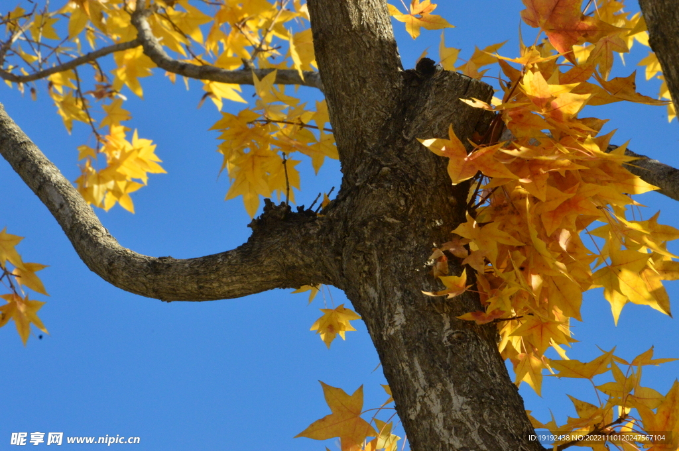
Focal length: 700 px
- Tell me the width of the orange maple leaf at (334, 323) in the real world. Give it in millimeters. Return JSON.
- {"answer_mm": 76}
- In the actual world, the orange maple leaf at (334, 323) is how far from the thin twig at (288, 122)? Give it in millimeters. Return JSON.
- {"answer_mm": 359}
